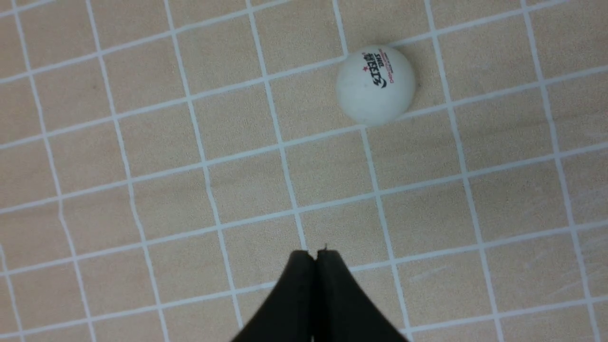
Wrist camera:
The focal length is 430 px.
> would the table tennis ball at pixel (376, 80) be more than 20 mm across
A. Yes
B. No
A.
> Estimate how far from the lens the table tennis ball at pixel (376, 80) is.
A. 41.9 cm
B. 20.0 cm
B.
